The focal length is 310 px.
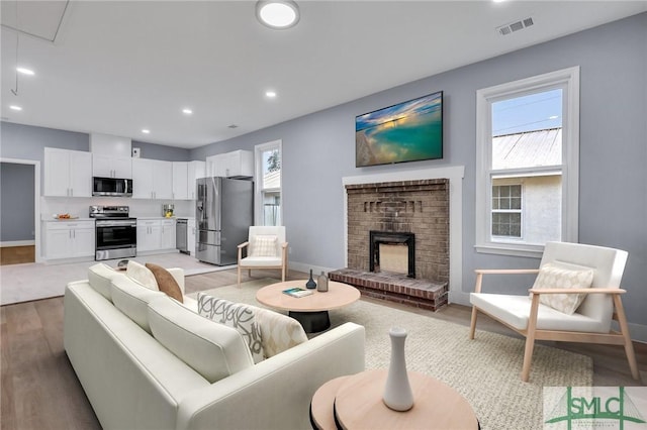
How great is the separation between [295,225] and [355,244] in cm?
142

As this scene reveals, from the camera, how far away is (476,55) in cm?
332

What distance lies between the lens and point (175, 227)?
7.57 m

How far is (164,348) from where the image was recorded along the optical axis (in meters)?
1.21

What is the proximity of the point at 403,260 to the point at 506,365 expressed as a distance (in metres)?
1.99

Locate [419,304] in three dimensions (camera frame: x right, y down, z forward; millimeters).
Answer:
(1077, 1008, 3465)

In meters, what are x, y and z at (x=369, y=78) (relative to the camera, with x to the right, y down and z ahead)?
(0.58, -1.73, 3.89)

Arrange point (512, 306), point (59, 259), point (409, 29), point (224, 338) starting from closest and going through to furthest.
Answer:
1. point (224, 338)
2. point (512, 306)
3. point (409, 29)
4. point (59, 259)

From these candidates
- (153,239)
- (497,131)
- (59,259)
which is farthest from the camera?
(153,239)

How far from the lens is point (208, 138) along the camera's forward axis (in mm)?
7090

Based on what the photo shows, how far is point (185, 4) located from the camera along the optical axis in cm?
245

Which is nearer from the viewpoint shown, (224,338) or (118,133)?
(224,338)

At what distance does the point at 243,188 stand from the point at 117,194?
2.92 metres

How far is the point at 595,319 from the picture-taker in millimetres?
2084

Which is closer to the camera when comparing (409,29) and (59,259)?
(409,29)

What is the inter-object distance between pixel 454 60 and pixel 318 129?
7.64 feet

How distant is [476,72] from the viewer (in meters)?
3.49

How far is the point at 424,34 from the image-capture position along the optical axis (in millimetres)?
2914

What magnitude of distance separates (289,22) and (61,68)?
2.85 m

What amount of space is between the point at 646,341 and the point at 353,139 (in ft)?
12.4

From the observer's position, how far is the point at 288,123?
567cm

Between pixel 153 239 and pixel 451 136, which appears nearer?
pixel 451 136

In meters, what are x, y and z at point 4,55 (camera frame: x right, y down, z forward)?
(-3.30, -1.66, 3.19)
